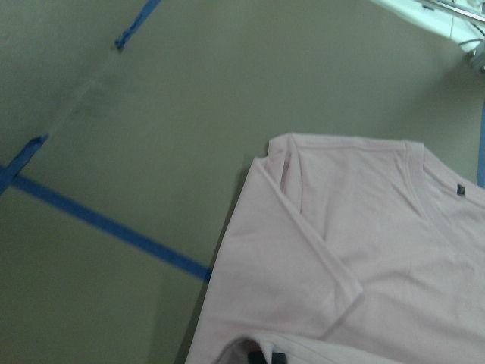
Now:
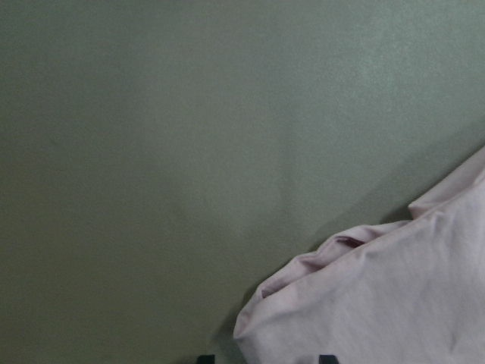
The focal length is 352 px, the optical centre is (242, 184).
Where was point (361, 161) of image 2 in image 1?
out of view
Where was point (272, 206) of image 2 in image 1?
out of view
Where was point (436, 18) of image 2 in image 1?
out of view
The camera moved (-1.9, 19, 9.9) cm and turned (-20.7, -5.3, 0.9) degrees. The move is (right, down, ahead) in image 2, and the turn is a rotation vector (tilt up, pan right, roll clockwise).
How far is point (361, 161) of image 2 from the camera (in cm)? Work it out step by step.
In image 1: out of view, so can't triangulate
Depth by eye ≈ 17.4 cm
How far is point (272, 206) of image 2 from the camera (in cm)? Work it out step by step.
In image 1: out of view, so can't triangulate
Depth by eye ≈ 16.6 cm
